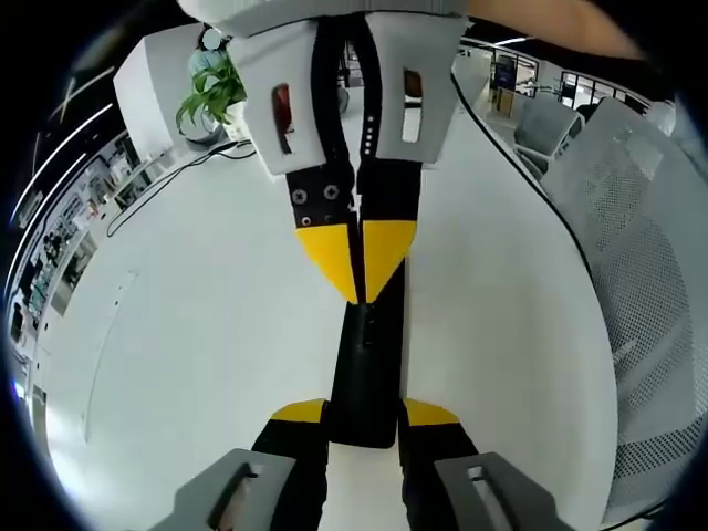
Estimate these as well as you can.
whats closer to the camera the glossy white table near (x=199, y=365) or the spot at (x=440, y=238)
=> The glossy white table near (x=199, y=365).
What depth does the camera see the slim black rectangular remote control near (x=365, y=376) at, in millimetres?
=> ~127 millimetres.
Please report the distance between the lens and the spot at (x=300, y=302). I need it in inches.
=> ~7 inches.
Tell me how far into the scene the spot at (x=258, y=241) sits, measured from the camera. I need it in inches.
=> ~9 inches.
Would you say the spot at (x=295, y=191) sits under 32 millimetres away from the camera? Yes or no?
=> No.
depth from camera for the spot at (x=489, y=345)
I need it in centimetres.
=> ~14 centimetres.
